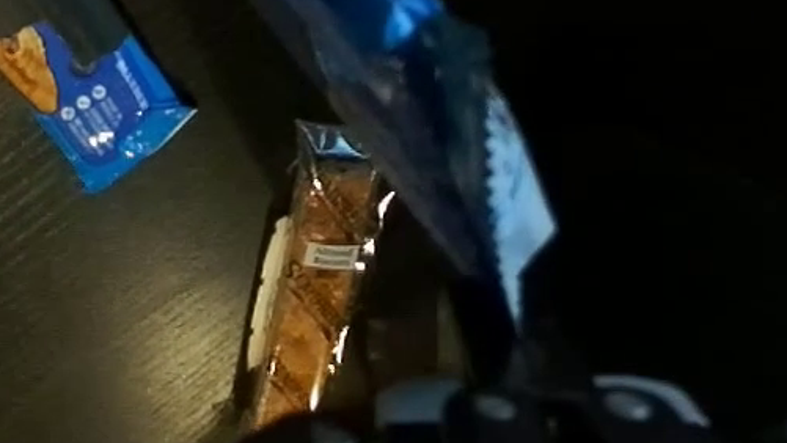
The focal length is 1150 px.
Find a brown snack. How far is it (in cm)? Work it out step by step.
Position in the image: (338, 186)
Endpoints: (279, 273), (356, 287)
Span in the image = sqrt((356 - 279)**2 + (287 - 273)**2) = 78 px
Actual span ~ 3.0 cm
Depth = focal length * actual span / span in the image = 1150 * 3.0 / 78 = 44.2 cm
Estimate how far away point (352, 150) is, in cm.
42.5
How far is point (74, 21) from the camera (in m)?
0.373
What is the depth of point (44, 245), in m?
0.426
